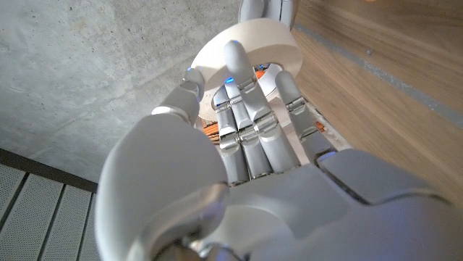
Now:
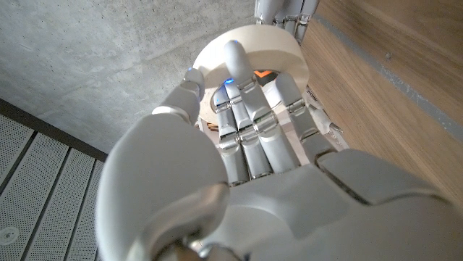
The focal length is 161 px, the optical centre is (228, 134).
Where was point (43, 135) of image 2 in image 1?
[35, 175]
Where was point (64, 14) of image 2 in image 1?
[54, 53]
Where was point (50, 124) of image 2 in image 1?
[42, 163]
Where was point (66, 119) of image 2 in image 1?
[59, 155]
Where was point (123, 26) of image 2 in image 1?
[113, 56]
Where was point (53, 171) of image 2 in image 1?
[49, 210]
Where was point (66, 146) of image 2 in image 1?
[61, 184]
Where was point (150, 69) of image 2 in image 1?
[143, 94]
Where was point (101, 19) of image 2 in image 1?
[92, 53]
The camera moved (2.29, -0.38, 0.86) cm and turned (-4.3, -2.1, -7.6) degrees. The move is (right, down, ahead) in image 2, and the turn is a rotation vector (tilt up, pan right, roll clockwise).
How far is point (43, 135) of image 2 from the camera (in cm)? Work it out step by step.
Same point in image 1: (35, 175)
Lens distortion: small
Corrected for the turn = (35, 175) rotated by (4.3, 2.1, 7.6) degrees = (48, 137)
Parallax in x = 48 − 43 = 5 px, too small to triangulate
Estimated depth ≈ 102.1 cm
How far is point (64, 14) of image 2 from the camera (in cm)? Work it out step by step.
Same point in image 1: (54, 53)
Lens distortion: small, but non-square pixels can throw off triangulation
Estimated depth ≈ 67.0 cm
